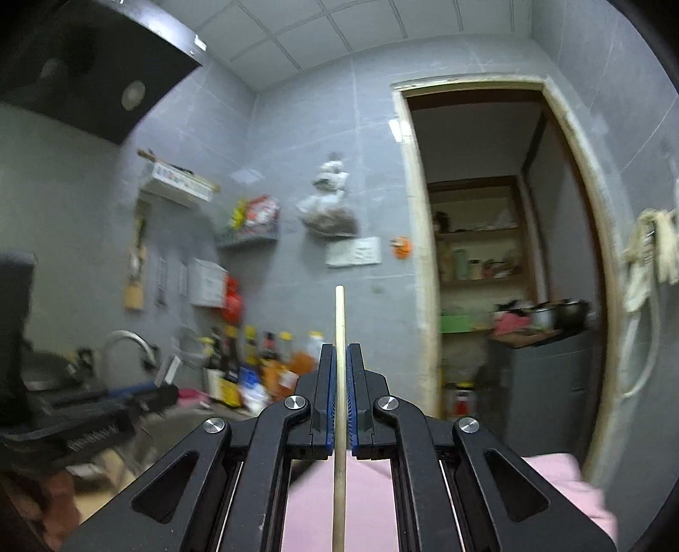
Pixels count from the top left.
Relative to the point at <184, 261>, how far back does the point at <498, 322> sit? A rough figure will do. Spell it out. seven hundred fifteen millimetres
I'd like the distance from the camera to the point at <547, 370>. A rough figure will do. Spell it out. eight hundred nine millimetres
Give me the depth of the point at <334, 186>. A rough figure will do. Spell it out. eight hundred thirteen millimetres
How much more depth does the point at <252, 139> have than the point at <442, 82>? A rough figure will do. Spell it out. three hundred fifty-four millimetres
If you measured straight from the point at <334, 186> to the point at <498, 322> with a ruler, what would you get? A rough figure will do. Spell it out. one thousand four hundred fifty-six millimetres
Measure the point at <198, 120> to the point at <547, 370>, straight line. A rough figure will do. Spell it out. one thousand eight hundred fifty-one millimetres
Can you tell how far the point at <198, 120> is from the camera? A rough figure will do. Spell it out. eight hundred forty-two millimetres
